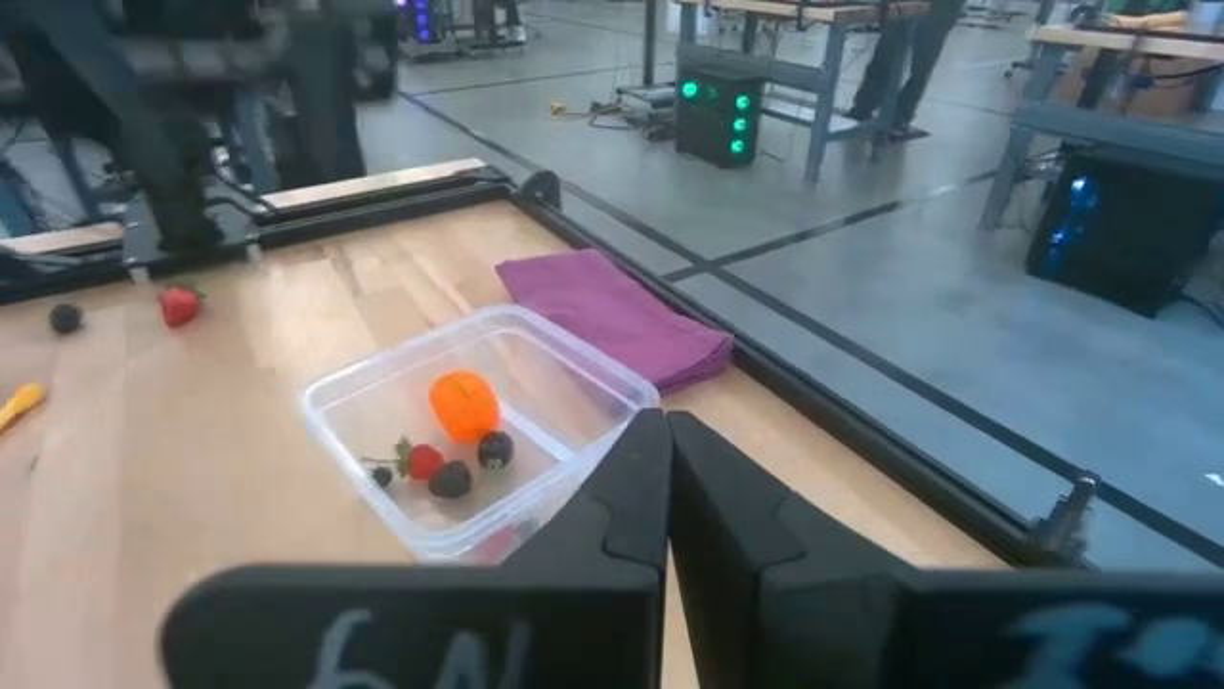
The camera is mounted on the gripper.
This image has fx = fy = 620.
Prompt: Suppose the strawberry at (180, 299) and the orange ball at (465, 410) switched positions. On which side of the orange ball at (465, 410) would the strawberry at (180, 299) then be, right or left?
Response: Right.

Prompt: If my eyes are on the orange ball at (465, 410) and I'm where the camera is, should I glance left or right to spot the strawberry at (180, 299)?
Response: Left.

